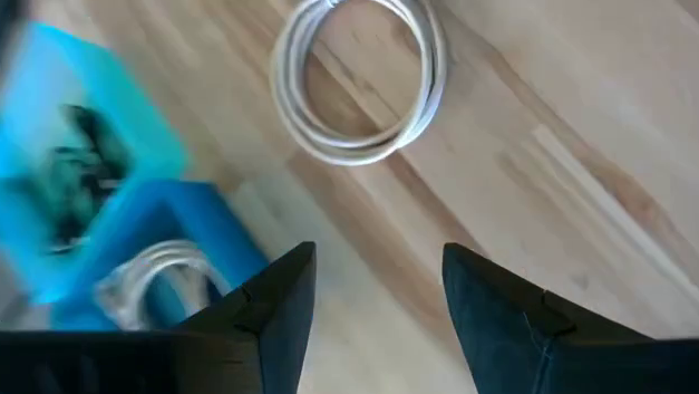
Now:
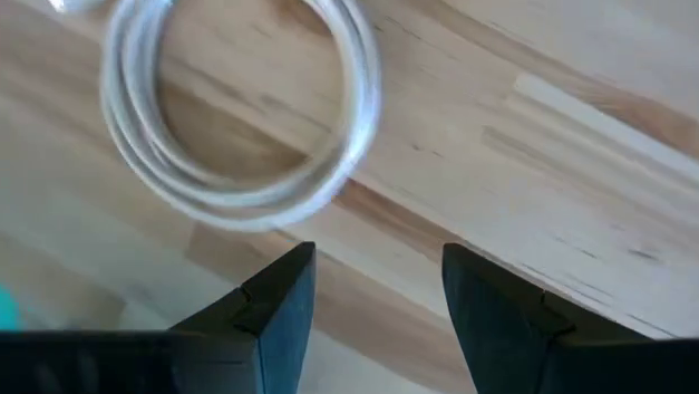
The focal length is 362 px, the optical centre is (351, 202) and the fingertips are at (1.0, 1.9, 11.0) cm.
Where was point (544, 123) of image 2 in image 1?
[544, 165]
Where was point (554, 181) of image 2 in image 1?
[538, 208]
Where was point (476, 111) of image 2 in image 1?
[499, 140]
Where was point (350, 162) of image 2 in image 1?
[403, 143]
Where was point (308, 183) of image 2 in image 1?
[373, 146]
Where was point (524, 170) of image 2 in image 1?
[519, 193]
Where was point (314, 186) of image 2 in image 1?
[376, 149]
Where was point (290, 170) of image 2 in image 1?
[366, 134]
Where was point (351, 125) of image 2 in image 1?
[412, 120]
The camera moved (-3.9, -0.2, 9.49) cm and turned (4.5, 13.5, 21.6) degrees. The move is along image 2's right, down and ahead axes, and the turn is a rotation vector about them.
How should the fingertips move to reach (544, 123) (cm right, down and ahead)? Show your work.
Match in image 1: (544, 165)
Lens distortion: small
With the camera's turn undone = (544, 165) rotated by (-4.5, -13.5, -21.6) degrees = (427, 148)
Disparity in x = 427 - 544 = -117 px
Pixels from centre = 427 - 351 = 76 px
Depth = (focal length × move right - pixels from centre × move ahead) / disparity = (362 × (-3.9) - 76 × 9.49) / (-117) = (-1411.8 - 721.24) / (-117) = -2133.04 / (-117) = 18.2 cm
Right of the camera = (x - centre x) × depth / focal length = (544 - 351) × 18.2 / 362 = 9.7 cm
Down from the camera = (y - centre y) × depth / focal length = (123 - 202) × 18.2 / 362 = -4.0 cm
Offset = (right, down, depth) - fingertips = (9.7, -4.0, 18.2) - (1.0, 1.9, 11.0) = (8.7, -5.9, 7.2) cm
Is that point where the fingertips would close? no
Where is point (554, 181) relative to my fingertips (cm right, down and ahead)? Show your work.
Match in image 1: (538, 208)
Lens distortion: small
With the camera's turn undone = (538, 208) rotated by (-4.5, -13.5, -21.6) degrees = (437, 186)
Disparity in x = 437 - 554 = -117 px
Pixels from centre = 437 - 351 = 86 px
Depth = (focal length × move right - pixels from centre × move ahead) / disparity = (362 × (-3.9) - 86 × 9.49) / (-117) = (-1411.8 - 816.14) / (-117) = -2227.94 / (-117) = 19.0 cm
Right of the camera = (x - centre x) × depth / focal length = (554 - 351) × 19.0 / 362 = 10.7 cm
Down from the camera = (y - centre y) × depth / focal length = (181 - 202) × 19.0 / 362 = -1.1 cm
Offset = (right, down, depth) - fingertips = (10.7, -1.1, 19.0) - (1.0, 1.9, 11.0) = (9.7, -3.0, 8.0) cm
Is that point where the fingertips would close? no
